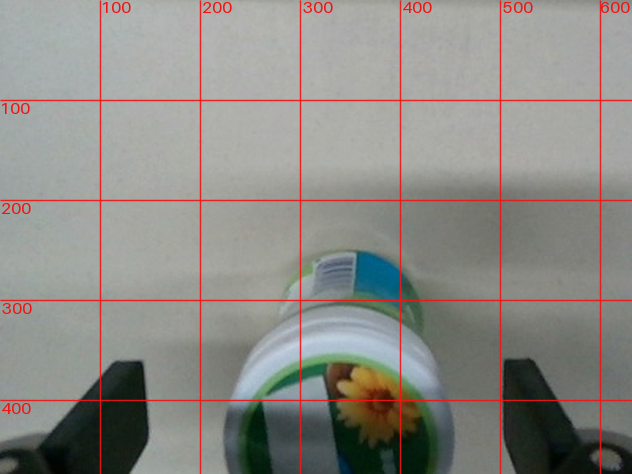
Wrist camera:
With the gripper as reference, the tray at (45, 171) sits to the left.
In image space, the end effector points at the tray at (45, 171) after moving up.
